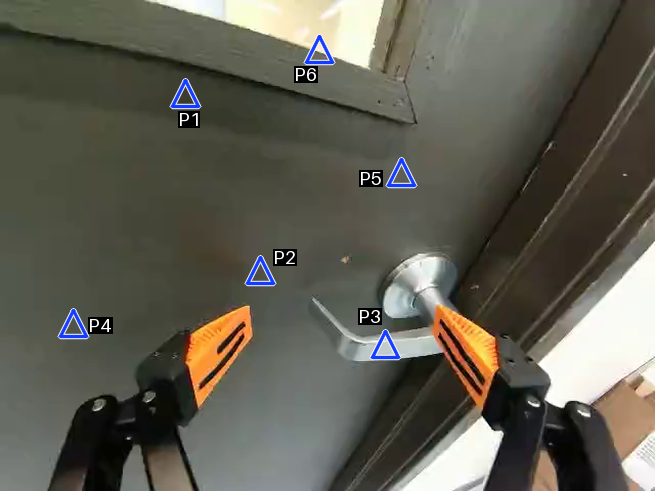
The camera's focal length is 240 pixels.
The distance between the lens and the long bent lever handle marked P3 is 17.9 centimetres.
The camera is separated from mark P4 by 16.4 centimetres.
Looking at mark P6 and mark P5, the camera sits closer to mark P6.
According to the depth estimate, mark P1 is 11.8 centimetres from the camera.
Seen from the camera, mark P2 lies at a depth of 18.6 centimetres.
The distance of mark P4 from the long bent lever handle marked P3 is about 22.0 centimetres.
